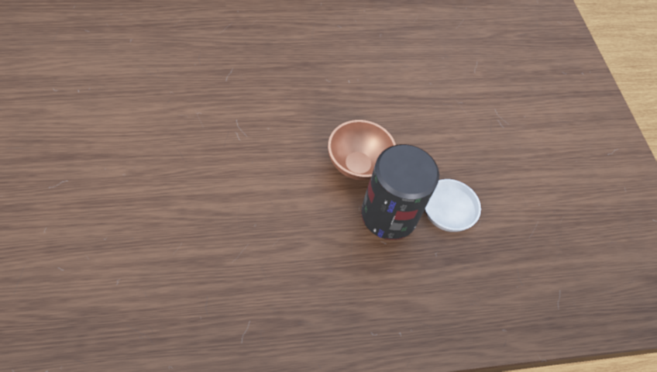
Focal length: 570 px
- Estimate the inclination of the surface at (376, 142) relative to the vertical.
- 40 degrees.
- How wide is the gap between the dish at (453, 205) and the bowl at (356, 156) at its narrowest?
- 0.06 metres.
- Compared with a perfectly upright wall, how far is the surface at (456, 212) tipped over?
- 90 degrees.
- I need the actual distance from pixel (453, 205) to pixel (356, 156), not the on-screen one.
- 0.14 metres.
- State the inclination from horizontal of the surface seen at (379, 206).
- 90 degrees.
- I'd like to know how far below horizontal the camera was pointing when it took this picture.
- 58 degrees.
